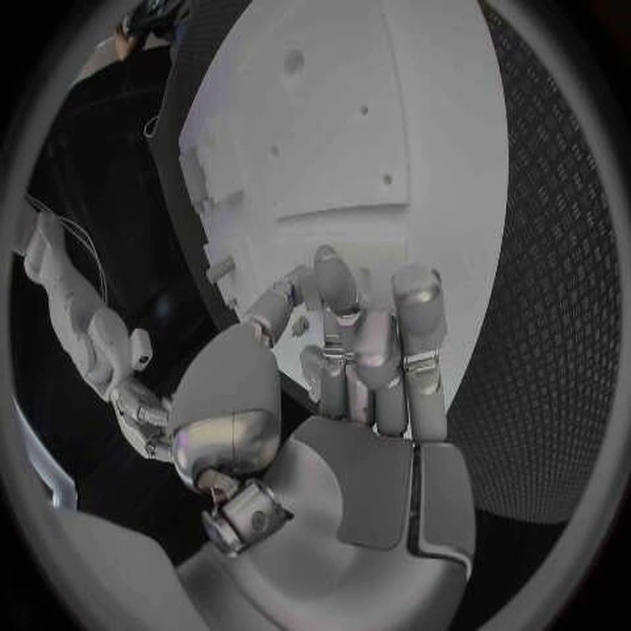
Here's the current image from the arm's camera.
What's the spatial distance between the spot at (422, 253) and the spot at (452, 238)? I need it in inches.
0.7 inches.

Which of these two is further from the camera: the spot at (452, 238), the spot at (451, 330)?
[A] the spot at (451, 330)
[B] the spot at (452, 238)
A

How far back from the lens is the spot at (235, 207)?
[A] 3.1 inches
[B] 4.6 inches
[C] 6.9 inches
C

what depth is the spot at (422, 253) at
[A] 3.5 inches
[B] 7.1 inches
A

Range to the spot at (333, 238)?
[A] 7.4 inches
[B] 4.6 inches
B

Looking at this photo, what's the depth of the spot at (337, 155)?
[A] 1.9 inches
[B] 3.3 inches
B

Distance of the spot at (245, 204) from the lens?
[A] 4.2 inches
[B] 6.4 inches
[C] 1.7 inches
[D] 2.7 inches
B

